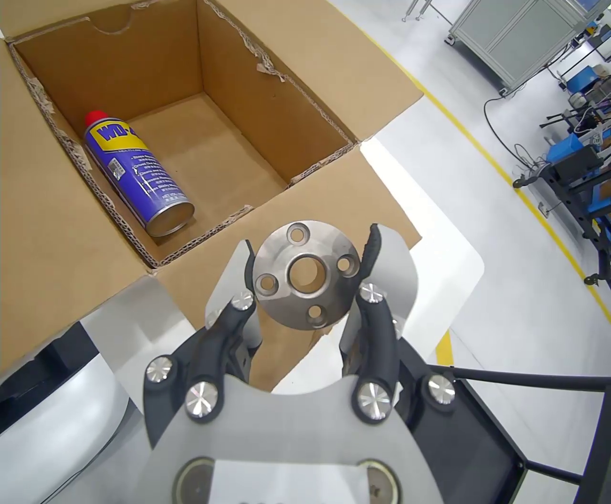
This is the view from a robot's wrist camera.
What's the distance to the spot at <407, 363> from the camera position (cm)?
The camera is 7.5 centimeters from the spot at <407, 363>.
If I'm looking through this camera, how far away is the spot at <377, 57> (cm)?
About 27.0 centimeters from the camera.
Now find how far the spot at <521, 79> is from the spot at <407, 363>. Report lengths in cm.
Around 351.8 centimeters, point to point.
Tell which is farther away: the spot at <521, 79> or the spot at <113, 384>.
That would be the spot at <521, 79>.
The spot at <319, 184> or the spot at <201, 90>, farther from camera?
It would be the spot at <201, 90>.
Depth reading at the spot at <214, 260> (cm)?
The depth is 17.6 centimeters.
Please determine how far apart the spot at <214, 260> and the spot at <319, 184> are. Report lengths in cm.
About 11.8 centimeters, straight-line.
